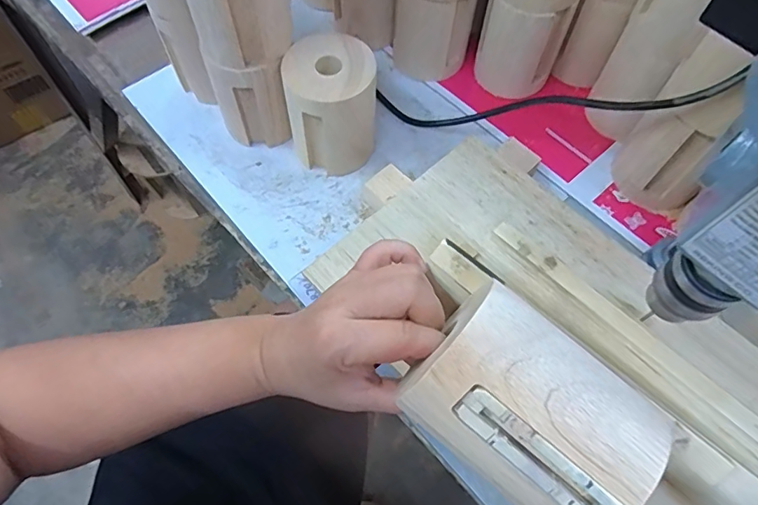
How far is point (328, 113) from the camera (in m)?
0.424
